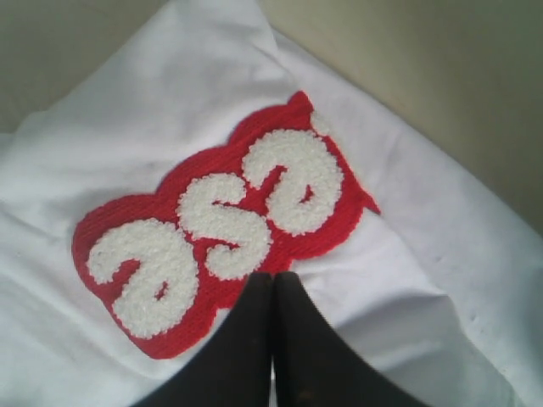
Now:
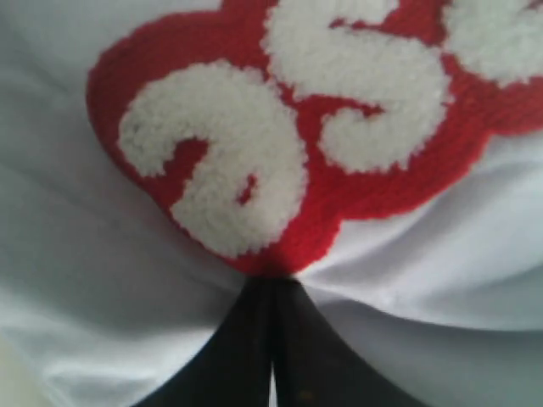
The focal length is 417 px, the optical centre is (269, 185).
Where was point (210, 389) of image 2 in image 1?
on the gripper
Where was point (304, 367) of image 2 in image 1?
on the gripper
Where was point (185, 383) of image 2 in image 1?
on the gripper
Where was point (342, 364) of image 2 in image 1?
on the gripper
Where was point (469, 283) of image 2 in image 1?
hidden
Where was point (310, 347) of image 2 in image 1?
on the gripper
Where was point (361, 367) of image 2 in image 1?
on the gripper
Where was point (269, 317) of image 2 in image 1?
on the gripper
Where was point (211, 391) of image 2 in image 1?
on the gripper
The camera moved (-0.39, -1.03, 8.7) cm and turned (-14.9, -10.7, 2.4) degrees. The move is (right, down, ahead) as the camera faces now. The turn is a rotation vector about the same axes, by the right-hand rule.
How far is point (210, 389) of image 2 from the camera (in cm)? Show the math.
Same point in image 1: it moves with the camera, so can't triangulate
Depth by eye ≈ 6.5 cm
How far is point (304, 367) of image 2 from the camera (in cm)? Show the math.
Same point in image 1: it moves with the camera, so can't triangulate
Depth by eye ≈ 7.2 cm
